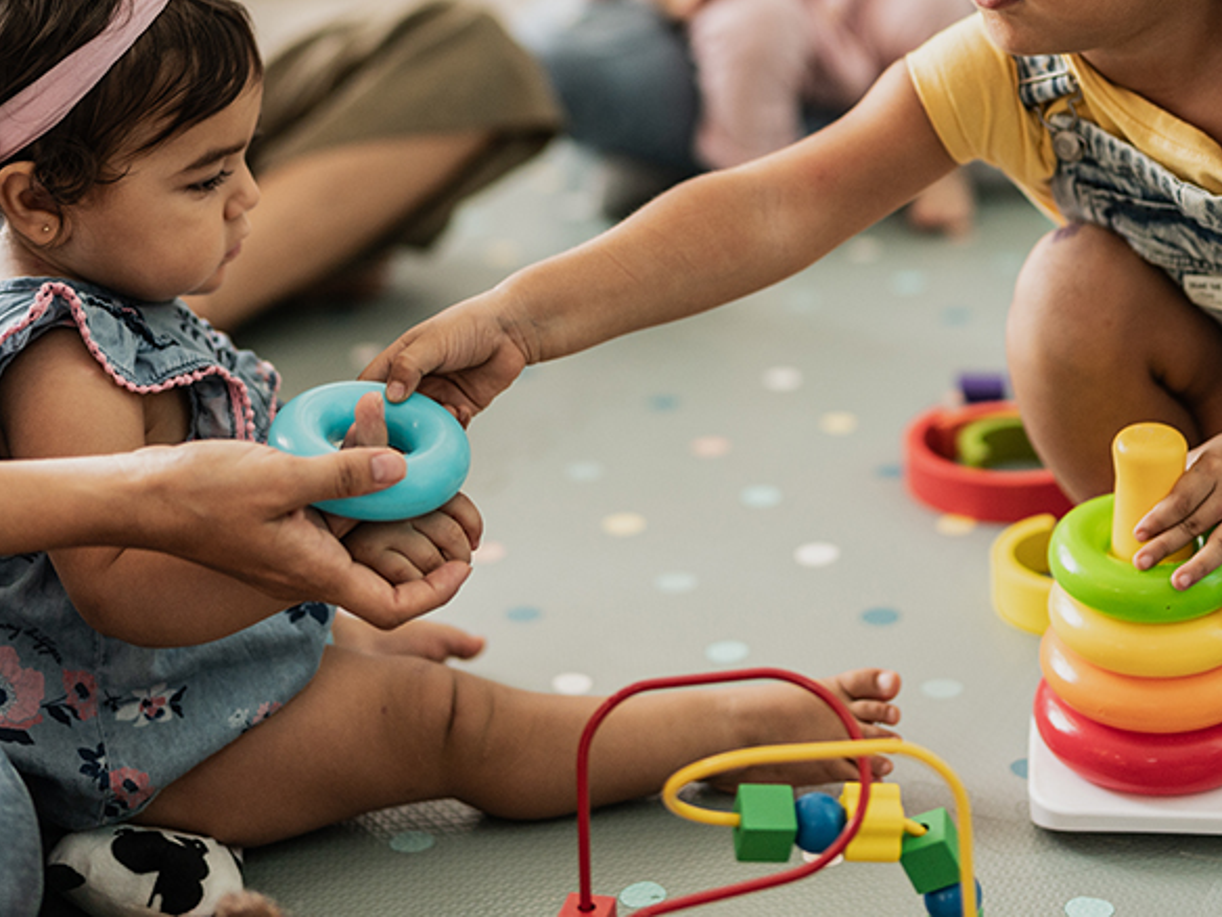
1. How big is the blue stacking ring near [404, 434] along its longest side?
0.10 m
2. length the green stacking ring near [1126, 580] please
0.09 m
3. How far does the pink floral headband near [99, 49] lie from the point of view of this shot?
1.61 m
